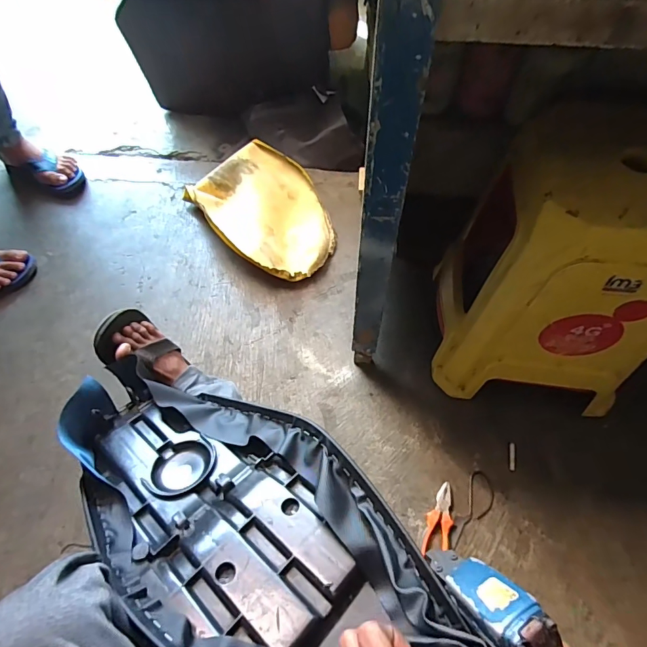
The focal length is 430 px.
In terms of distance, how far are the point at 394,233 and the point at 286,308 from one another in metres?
0.490

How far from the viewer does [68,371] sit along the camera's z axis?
0.945 metres

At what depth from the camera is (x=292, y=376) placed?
95.1cm

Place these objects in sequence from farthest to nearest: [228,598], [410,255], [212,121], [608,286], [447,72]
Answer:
[212,121]
[410,255]
[447,72]
[608,286]
[228,598]

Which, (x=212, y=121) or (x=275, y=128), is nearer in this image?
(x=275, y=128)

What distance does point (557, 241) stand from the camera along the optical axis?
1.862 ft

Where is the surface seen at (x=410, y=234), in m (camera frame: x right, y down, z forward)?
(0.224, -0.227, 1.100)

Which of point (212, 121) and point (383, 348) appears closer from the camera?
point (383, 348)

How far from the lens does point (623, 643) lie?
702 mm

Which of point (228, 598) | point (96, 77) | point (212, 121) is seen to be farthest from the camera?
point (96, 77)

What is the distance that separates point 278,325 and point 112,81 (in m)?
1.469

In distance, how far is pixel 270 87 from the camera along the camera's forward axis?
1.451 m

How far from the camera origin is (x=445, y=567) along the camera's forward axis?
0.431m

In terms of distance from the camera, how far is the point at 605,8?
1.230 ft

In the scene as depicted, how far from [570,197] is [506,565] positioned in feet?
2.072

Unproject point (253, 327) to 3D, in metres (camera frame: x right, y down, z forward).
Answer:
(-0.164, 0.009, 1.012)

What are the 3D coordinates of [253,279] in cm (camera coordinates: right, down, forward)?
(-17.4, -11.1, 107.5)

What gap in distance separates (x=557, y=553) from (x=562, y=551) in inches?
0.44

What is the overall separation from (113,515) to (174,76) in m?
1.465

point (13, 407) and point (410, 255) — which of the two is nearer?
point (13, 407)

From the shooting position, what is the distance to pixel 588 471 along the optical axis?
82.9 cm

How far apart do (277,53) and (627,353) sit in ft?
4.235

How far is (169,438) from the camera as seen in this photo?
26.28 inches
